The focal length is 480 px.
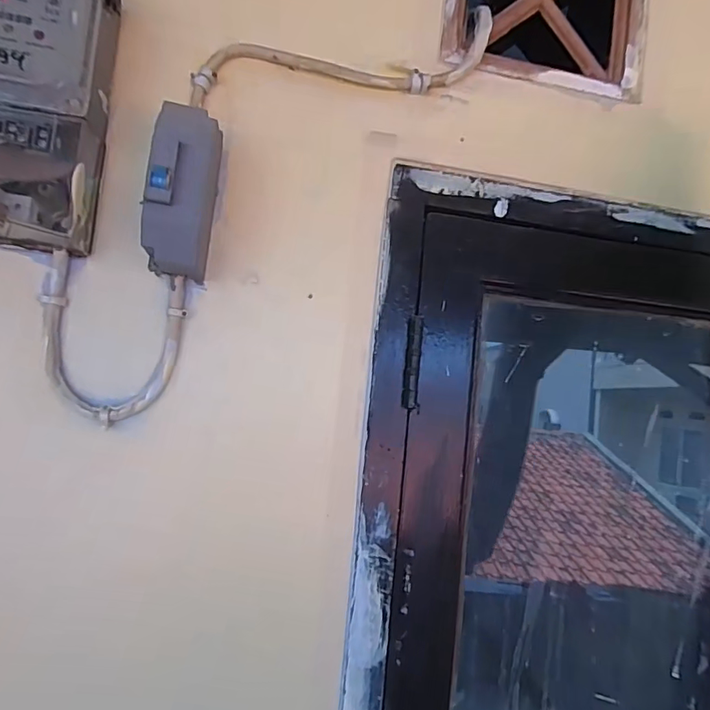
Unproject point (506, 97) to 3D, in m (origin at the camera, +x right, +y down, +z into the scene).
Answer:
(0.142, -0.243, 0.467)

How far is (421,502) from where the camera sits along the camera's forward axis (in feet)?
1.406

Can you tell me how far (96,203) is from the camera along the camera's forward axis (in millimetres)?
387

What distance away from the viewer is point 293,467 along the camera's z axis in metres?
0.418

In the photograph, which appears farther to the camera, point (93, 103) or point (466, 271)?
point (466, 271)

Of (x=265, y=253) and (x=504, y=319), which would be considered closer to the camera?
(x=265, y=253)

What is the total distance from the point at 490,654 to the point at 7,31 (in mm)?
630

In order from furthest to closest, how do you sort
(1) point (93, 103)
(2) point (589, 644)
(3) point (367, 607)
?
(2) point (589, 644)
(3) point (367, 607)
(1) point (93, 103)

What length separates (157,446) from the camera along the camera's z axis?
393 mm

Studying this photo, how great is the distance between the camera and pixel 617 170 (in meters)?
0.496

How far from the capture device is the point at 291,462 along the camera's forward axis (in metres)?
0.418

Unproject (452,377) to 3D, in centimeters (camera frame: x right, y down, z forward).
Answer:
(8.8, 2.1, 44.2)

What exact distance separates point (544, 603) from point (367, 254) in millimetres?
363

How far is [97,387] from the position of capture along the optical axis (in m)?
0.379

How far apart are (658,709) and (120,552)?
573mm

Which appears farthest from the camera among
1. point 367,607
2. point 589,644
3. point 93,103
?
point 589,644

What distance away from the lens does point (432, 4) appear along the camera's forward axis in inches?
17.86

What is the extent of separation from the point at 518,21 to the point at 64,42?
415mm

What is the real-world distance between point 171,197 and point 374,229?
17.9 centimetres

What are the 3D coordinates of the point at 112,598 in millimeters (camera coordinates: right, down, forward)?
(-277, 277, 534)

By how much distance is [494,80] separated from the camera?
1.528 feet

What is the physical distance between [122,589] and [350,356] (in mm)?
397

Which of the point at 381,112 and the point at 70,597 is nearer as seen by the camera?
the point at 381,112
